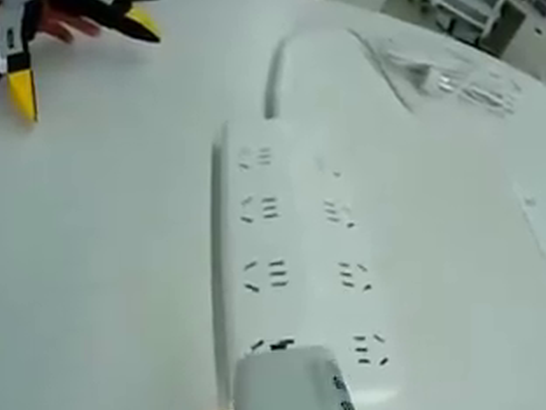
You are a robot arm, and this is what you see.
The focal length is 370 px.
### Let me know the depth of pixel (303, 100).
371 mm

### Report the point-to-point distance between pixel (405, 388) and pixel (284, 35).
442 mm

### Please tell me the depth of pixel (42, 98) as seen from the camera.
306 mm

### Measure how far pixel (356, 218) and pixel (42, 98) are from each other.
314 mm

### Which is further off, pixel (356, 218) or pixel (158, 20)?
Pixel (158, 20)

